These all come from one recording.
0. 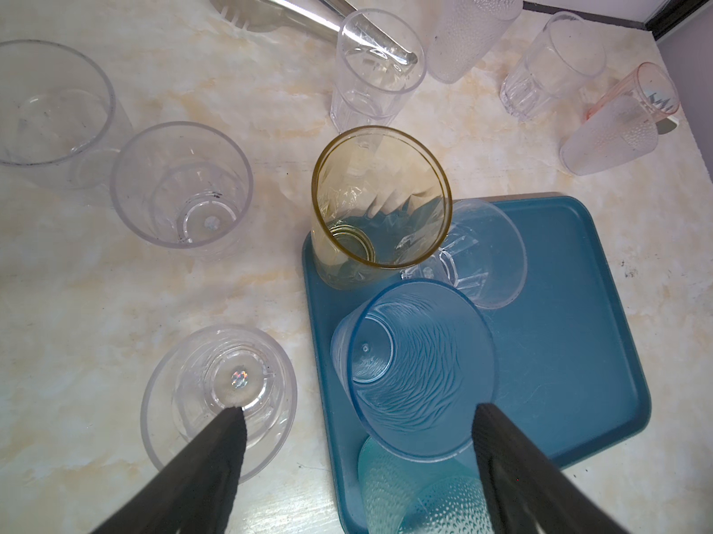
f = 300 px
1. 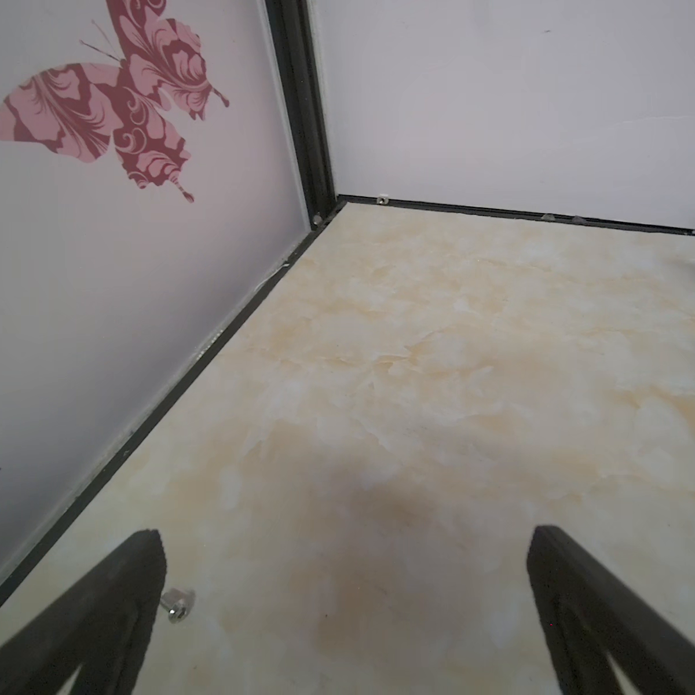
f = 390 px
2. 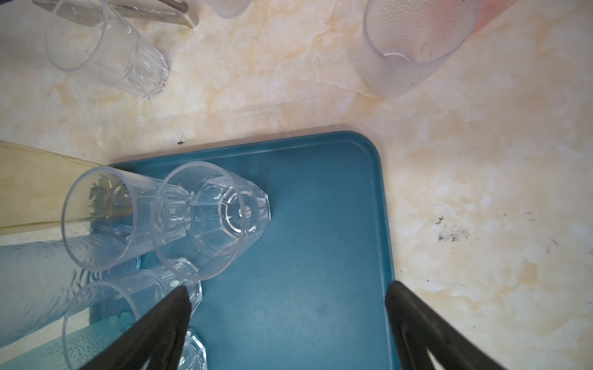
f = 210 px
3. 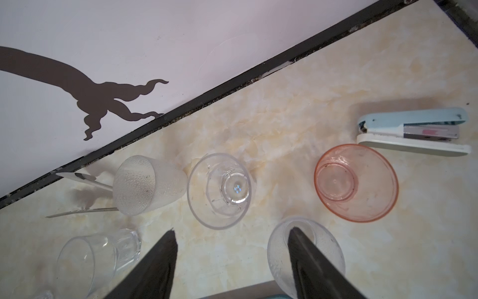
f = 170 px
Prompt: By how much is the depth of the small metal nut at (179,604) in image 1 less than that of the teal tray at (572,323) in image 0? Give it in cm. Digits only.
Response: 16.9

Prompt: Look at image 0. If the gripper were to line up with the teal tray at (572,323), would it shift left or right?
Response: right

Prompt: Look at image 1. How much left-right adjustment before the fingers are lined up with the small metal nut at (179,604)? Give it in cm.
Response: left: 7.6

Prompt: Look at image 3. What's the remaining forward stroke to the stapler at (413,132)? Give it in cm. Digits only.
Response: 13.0

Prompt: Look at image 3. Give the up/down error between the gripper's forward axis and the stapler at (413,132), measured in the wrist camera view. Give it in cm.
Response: up: 0.8

